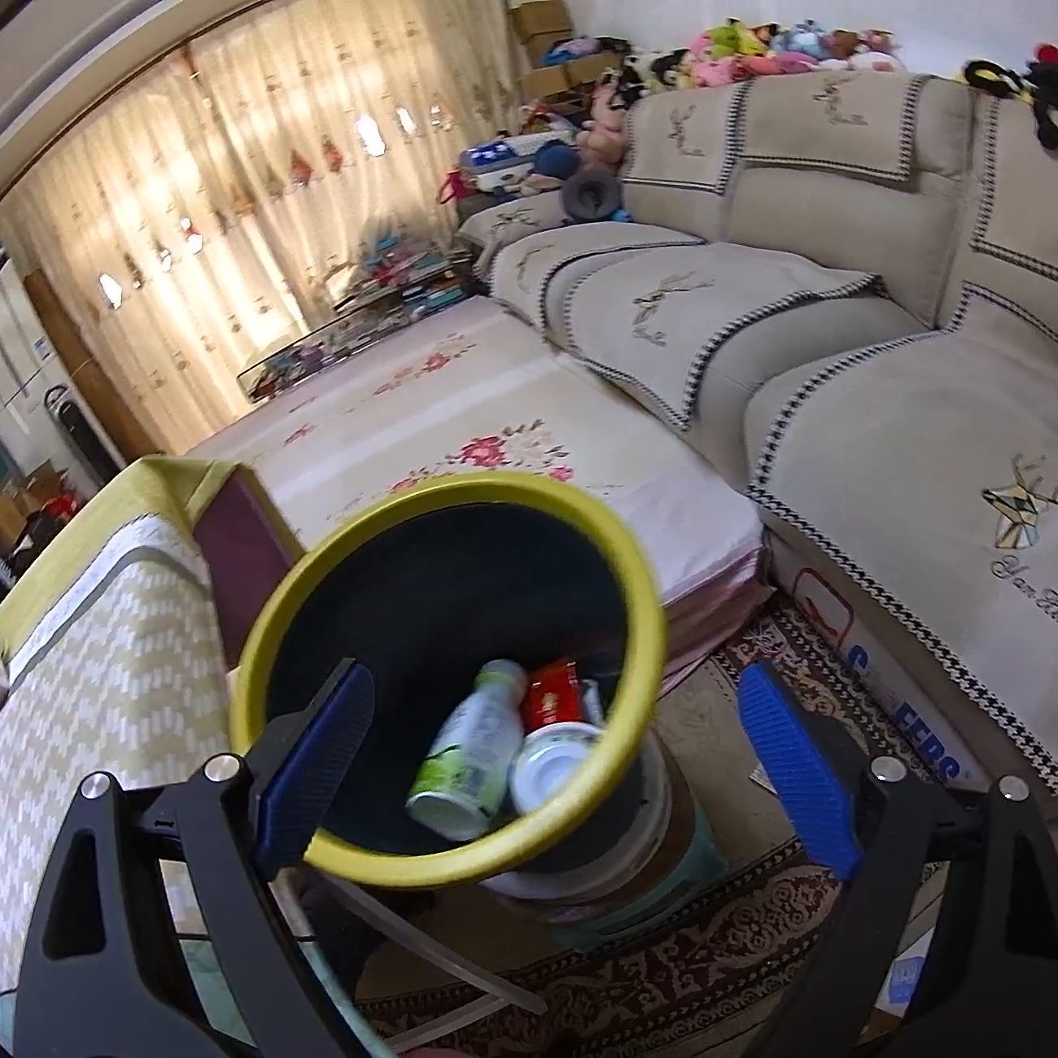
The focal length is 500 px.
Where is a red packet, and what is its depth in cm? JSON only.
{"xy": [553, 692], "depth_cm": 35.7}
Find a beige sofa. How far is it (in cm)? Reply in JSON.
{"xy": [967, 456], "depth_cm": 43.4}
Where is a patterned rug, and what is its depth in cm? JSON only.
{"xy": [731, 937], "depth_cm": 52.5}
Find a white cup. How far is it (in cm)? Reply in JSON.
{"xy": [556, 766], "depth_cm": 28.6}
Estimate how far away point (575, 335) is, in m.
1.202
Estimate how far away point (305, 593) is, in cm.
28.2
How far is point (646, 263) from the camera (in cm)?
105.8
